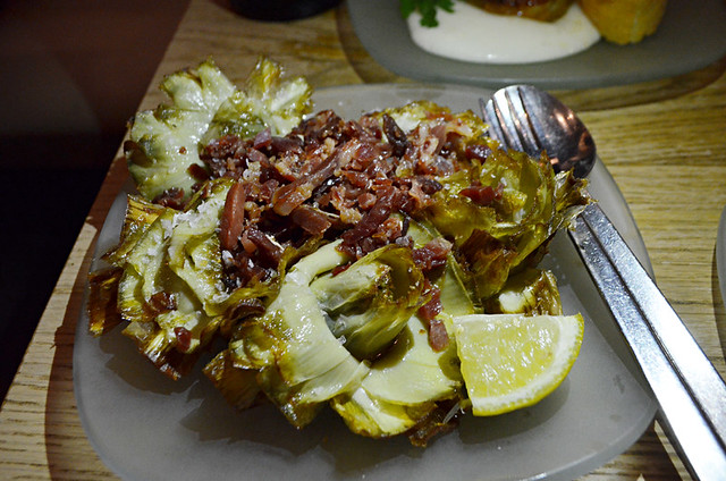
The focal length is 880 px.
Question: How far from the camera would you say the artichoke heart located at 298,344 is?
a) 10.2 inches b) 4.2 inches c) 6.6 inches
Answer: a)

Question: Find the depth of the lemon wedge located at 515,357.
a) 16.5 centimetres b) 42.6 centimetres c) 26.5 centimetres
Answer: c)

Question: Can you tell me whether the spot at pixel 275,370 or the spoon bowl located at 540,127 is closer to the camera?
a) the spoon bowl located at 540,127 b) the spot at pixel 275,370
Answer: b)

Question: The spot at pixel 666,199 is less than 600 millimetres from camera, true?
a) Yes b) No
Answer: a)

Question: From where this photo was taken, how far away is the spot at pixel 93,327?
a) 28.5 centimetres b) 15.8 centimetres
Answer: a)

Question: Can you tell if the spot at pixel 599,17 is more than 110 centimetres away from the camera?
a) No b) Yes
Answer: a)

